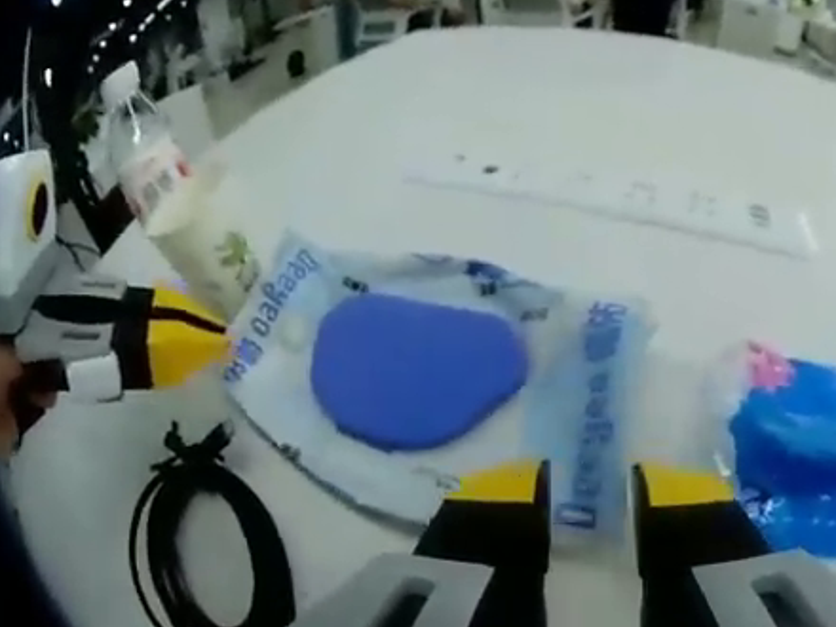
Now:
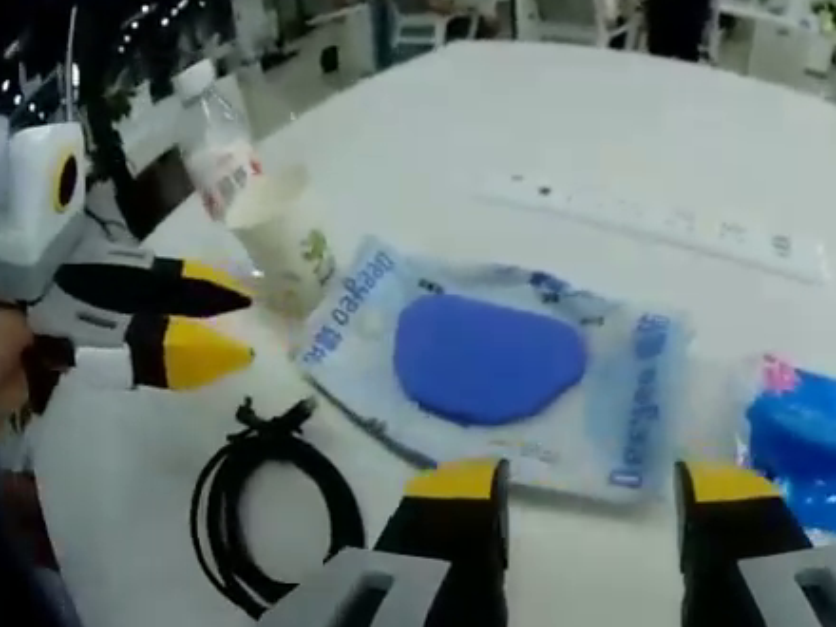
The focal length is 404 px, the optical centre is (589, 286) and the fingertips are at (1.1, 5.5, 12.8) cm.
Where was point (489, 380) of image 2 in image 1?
[412, 395]
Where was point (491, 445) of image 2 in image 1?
[415, 472]
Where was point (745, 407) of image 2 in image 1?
[728, 419]
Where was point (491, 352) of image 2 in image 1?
[415, 359]
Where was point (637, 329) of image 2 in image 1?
[588, 323]
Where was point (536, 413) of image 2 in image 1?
[468, 432]
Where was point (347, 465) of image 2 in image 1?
[269, 497]
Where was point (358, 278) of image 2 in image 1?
[277, 281]
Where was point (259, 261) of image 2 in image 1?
[182, 271]
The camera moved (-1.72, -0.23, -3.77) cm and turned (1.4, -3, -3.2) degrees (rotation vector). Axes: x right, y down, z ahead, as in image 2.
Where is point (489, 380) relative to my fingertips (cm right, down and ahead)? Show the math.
In image 1: (412, 395)
Lens distortion: too large to triangulate
Depth by eye ≈ 18.5 cm
Right of the camera ≈ -4.8 cm
Down from the camera ≈ 4.5 cm
Offset = (right, down, depth) - fingertips = (-4.8, 4.5, 18.5) - (1.1, 5.5, 12.8) = (-5.9, -1.0, 5.7) cm
Between the fingers? no
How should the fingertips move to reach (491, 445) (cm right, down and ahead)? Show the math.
In image 1: (415, 472)
Lens distortion: too large to triangulate
Depth by eye ≈ 16.3 cm
Right of the camera ≈ -4.3 cm
Down from the camera ≈ 6.9 cm
Offset = (right, down, depth) - fingertips = (-4.3, 6.9, 16.3) - (1.1, 5.5, 12.8) = (-5.4, 1.4, 3.5) cm
Between the fingers? no
